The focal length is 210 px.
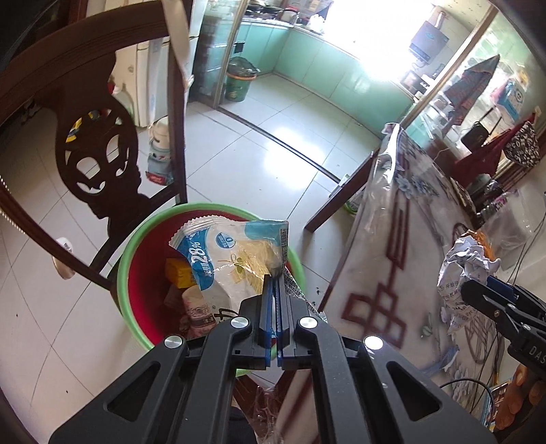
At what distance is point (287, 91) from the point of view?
1994mm

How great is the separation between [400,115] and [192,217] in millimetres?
2625

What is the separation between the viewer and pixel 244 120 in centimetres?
147.7

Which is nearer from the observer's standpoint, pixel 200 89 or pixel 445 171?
pixel 445 171

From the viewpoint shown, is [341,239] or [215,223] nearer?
[215,223]

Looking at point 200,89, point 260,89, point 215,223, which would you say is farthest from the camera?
point 260,89

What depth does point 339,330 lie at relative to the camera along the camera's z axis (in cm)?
19.7

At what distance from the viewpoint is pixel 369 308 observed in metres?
0.213

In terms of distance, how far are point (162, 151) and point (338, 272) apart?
17.88 inches

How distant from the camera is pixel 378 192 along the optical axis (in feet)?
1.150

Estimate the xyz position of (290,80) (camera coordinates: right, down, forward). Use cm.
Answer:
(21.6, -192.3, 220.5)

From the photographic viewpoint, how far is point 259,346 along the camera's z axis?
0.236 feet

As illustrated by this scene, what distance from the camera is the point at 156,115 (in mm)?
1166

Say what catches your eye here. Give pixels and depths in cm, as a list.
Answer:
- yellow packet [179, 273]: 31.5 cm
- dark carved wooden chair [99, 164]: 25.3 cm

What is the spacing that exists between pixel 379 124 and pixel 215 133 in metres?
1.993

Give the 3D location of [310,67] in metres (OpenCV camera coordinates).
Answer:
(0.445, -1.975, 1.967)

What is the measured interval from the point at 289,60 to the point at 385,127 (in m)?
2.251

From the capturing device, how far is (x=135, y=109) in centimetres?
99.2
